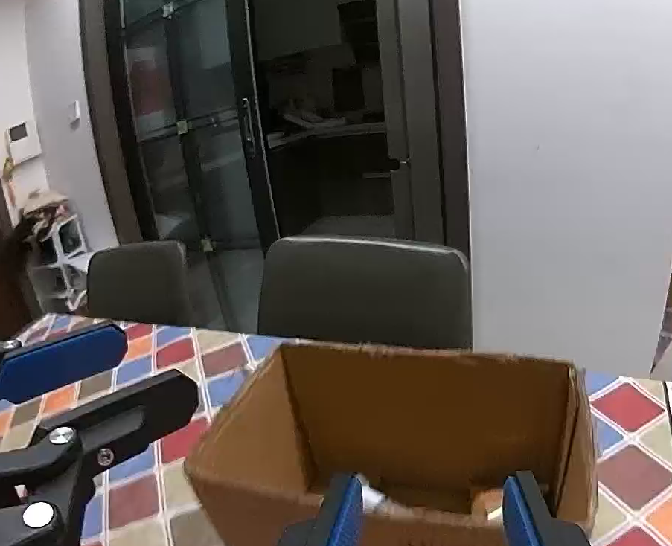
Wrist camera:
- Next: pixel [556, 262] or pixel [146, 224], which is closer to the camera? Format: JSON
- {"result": "pixel [556, 262]"}
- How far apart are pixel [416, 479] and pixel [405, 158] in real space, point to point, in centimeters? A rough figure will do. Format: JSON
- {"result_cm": 131}
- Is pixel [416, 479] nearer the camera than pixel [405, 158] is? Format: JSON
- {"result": true}
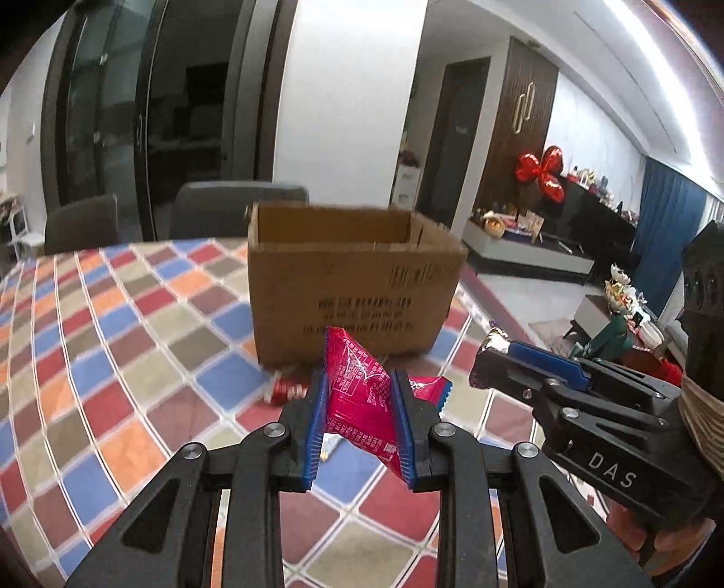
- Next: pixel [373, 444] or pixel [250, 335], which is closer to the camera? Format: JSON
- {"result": "pixel [373, 444]"}
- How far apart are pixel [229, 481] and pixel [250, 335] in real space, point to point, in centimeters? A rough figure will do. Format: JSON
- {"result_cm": 30}
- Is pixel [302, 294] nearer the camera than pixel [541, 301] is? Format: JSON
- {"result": true}
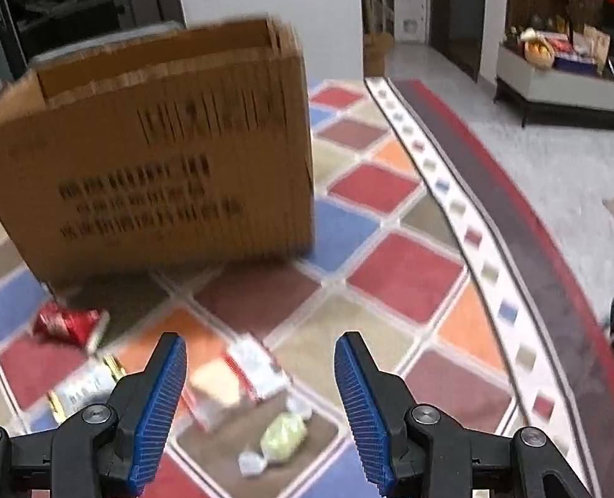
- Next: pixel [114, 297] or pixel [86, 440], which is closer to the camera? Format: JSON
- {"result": "pixel [86, 440]"}
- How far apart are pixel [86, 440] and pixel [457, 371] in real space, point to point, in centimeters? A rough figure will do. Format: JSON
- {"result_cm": 21}
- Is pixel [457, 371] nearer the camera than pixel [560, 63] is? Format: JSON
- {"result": true}
